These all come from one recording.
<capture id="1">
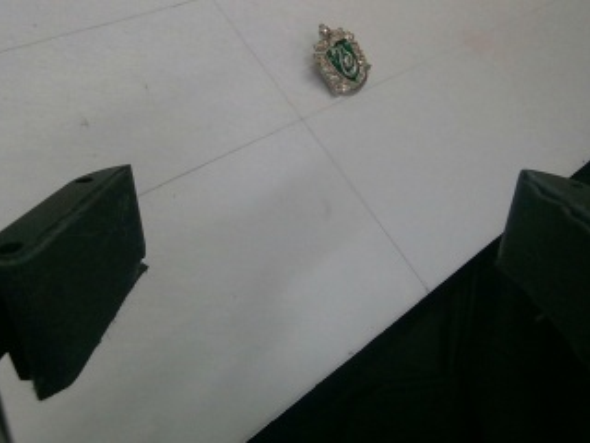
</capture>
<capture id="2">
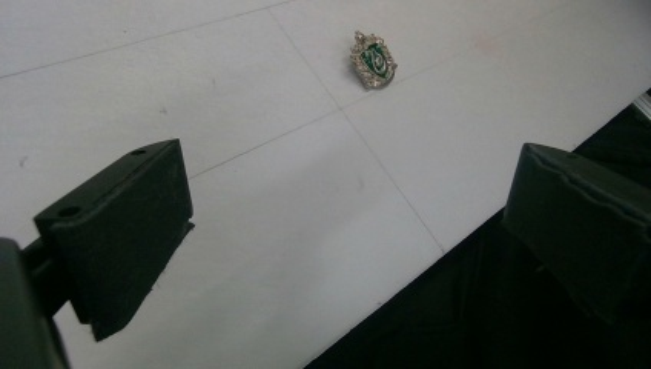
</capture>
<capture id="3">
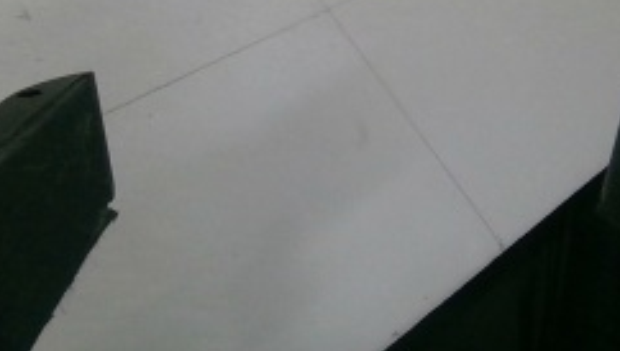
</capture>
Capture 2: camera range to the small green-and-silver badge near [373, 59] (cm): 22.3
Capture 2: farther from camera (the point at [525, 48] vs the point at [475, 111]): point at [525, 48]
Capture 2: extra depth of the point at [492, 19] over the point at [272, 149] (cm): 9.8
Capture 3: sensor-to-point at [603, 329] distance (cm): 19.2
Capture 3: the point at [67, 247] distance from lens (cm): 8.4
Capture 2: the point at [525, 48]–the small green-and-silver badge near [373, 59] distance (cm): 15.7
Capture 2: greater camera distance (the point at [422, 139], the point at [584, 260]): point at [422, 139]
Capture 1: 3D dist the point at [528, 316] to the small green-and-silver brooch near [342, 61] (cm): 16.5
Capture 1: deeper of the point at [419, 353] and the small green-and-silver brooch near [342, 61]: small green-and-silver brooch near [342, 61]
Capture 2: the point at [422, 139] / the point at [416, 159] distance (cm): 1.7
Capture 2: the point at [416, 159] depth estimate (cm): 21.3
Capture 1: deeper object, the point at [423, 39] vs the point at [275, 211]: point at [423, 39]
